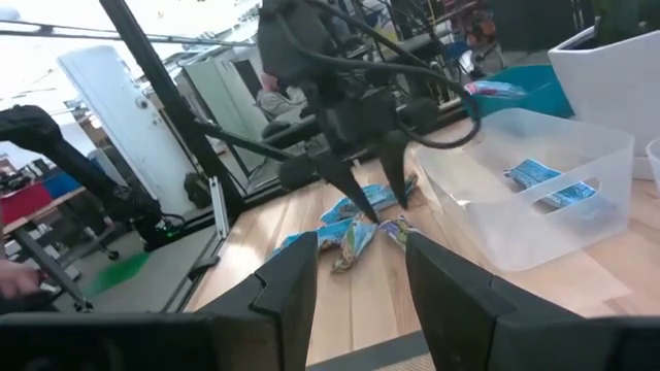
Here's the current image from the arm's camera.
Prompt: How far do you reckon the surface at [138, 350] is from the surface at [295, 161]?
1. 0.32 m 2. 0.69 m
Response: 1

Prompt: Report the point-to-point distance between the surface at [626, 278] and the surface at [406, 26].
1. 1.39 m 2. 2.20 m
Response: 1

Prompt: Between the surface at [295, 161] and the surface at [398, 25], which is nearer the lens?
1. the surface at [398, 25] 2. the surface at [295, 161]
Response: 2

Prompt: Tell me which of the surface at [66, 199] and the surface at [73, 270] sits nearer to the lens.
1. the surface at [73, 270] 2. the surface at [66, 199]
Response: 2

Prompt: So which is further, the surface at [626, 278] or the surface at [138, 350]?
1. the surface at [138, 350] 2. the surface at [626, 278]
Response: 2

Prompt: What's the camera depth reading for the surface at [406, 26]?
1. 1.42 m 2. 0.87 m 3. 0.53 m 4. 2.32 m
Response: 1

